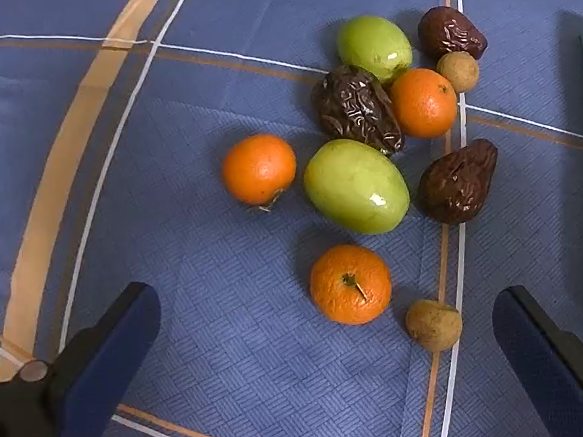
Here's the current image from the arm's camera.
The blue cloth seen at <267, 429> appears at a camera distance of 15.7 centimeters.
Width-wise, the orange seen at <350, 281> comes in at 3.5 centimeters.
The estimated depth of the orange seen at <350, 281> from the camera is 16.4 centimeters.
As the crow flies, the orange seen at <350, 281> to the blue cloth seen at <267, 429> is 8.3 centimeters.
